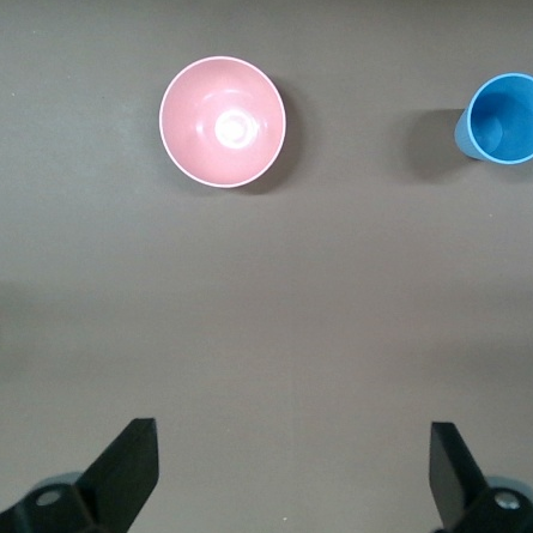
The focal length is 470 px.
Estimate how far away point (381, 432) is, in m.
0.591
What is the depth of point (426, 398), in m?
0.582
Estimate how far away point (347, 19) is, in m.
0.525
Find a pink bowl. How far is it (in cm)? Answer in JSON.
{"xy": [223, 114], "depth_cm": 53.2}
